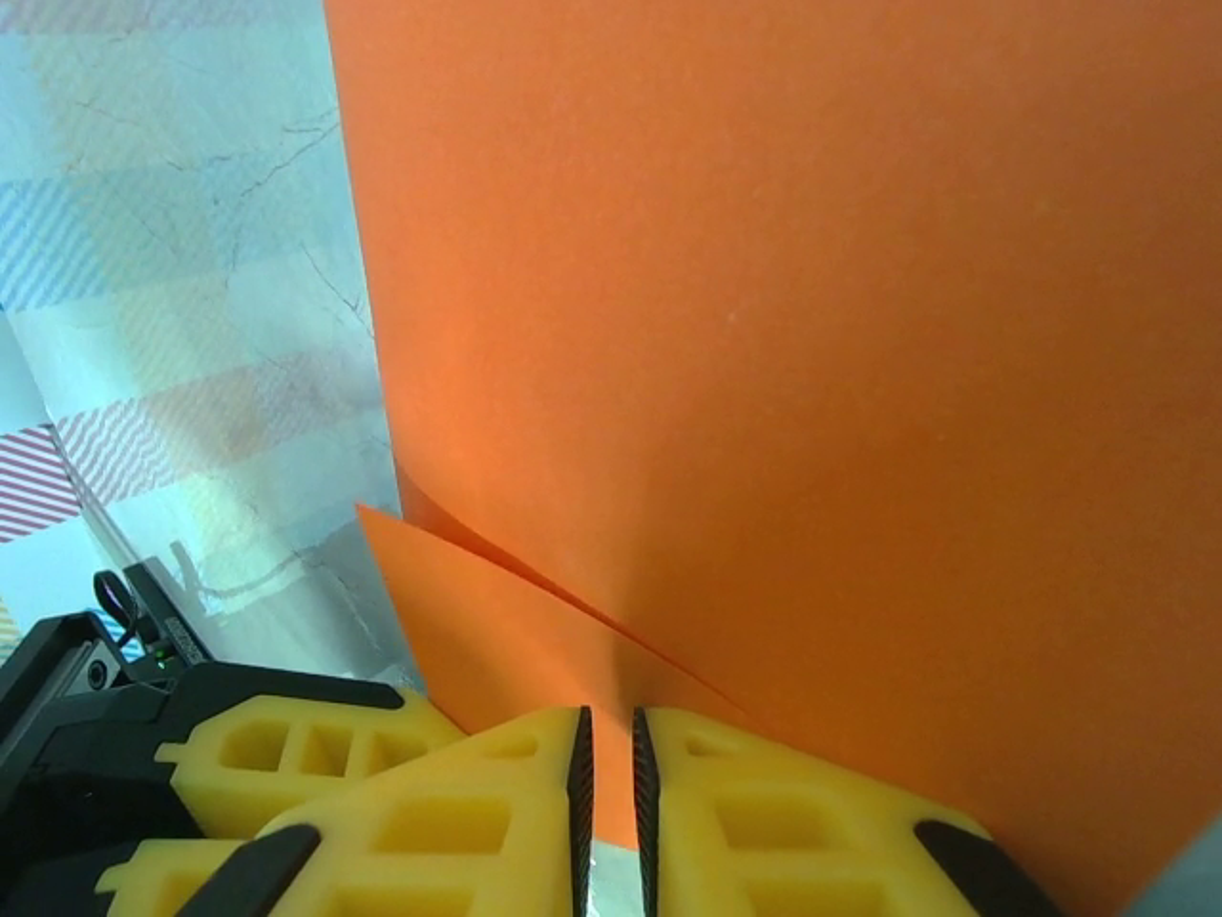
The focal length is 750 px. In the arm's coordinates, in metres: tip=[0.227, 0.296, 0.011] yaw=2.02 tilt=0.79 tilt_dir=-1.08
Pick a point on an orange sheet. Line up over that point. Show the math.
Orange sheet: at (799, 319)
Going straight down, the gripper lands at: (633, 729)
Error right in the image ≈ 0.018 m
Error up in the image ≈ 0.057 m
Image right, in the arm's axes = (cos(yaw), sin(yaw)) = (cos(2.02), sin(2.02)) = (-0.434, 0.901)
Image up, in the arm's axes = (-sin(yaw), cos(yaw)) = (-0.901, -0.434)
Move = error right × image right + error up × image up = 0.018 × (-0.434, 0.901) + 0.057 × (-0.901, -0.434) = (-0.059, -0.009) m
Goal = tip + move = (0.227, 0.296) + (-0.059, -0.009) = (0.168, 0.287) m
Distance to move = √((-0.059)² + (-0.009)²) = 0.060 m
Lined up to begin with (within 0.02 m)? 0.060 ≥ 0.02, so no
